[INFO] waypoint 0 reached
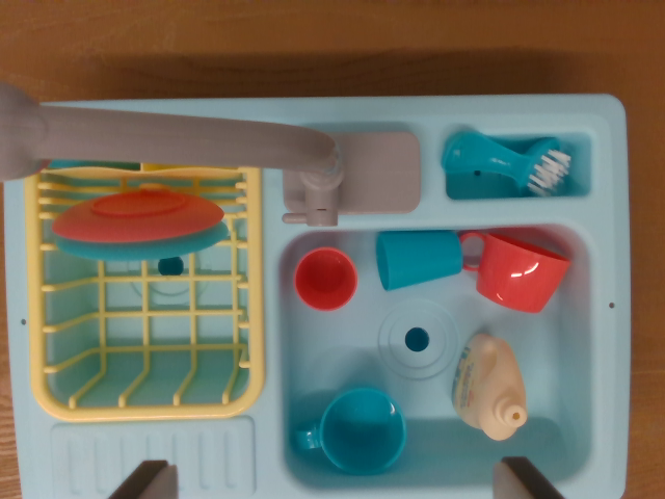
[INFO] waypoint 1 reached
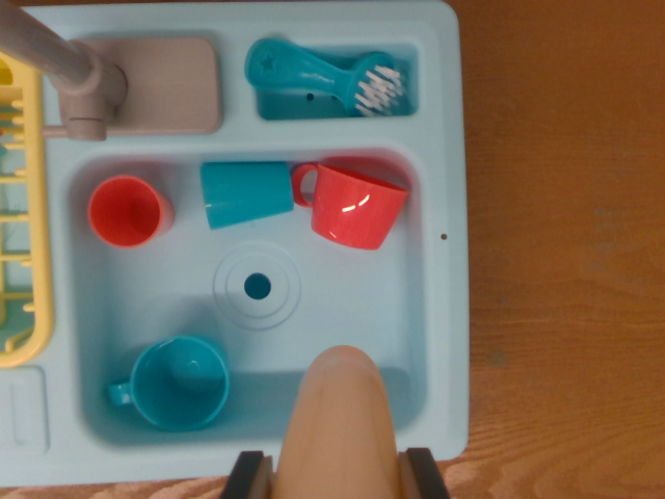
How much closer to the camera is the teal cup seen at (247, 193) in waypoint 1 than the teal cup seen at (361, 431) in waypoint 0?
7.3 cm

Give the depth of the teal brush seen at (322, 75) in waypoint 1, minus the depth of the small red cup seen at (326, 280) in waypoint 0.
-9.8 cm

